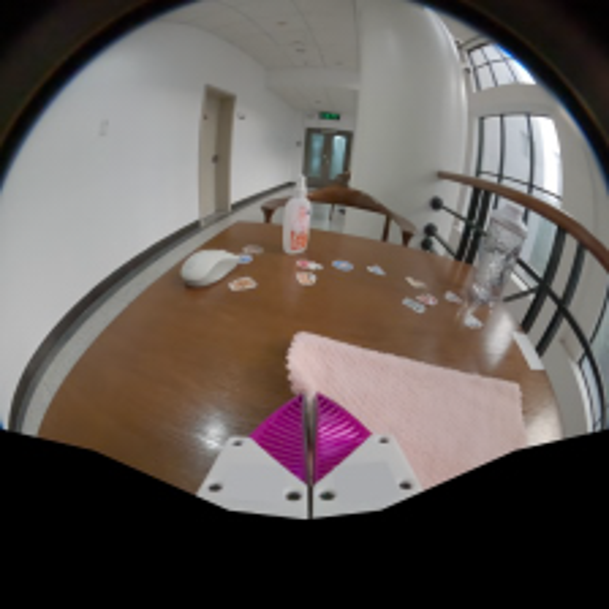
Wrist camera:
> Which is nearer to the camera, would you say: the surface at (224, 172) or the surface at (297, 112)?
surface at (224, 172)
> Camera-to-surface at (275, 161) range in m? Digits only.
4.94
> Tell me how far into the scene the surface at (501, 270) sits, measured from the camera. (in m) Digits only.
0.32
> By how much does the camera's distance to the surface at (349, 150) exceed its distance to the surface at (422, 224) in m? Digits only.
4.46
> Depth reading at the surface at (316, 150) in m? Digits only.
5.96
